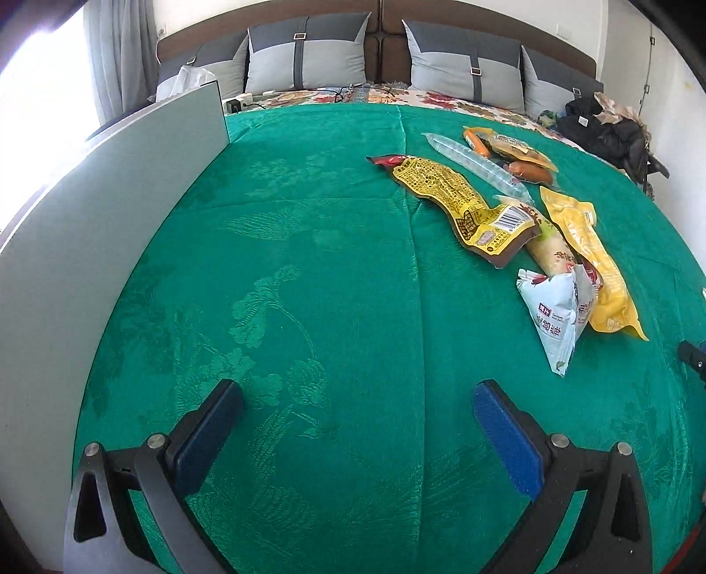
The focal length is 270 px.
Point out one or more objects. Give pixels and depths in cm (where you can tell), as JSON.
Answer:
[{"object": "box", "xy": [110, 212]}, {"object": "clear tube", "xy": [477, 166]}, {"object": "white triangular packet", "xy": [558, 318], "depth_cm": 10.7}, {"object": "yellow printed packet", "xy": [459, 208], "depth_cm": 17.7}, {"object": "sausage pack", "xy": [521, 155], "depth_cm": 22.2}, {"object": "plain yellow bag", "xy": [591, 256]}]

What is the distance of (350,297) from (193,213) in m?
0.17

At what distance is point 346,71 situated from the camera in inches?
32.70

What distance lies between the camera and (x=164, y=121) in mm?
163

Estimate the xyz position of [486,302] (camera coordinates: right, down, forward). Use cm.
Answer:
(7.3, -0.1, 14.0)

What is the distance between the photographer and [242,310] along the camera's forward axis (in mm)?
138

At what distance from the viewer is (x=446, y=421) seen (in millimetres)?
103

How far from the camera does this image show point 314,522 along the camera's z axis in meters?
0.08

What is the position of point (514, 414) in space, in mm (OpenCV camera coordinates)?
(55, 38, 77)

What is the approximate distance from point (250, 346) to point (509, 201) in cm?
20.9

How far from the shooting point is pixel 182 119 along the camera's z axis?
18.9cm

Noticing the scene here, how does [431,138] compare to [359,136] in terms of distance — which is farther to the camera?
[359,136]

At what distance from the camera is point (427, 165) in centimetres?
21.1

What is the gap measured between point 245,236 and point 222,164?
0.16 metres

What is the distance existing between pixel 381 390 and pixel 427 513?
0.06 m

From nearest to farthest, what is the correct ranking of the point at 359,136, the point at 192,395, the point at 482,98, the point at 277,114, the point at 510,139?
the point at 192,395
the point at 510,139
the point at 359,136
the point at 277,114
the point at 482,98

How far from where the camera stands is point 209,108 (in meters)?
0.23

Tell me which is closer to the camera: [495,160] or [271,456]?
[271,456]
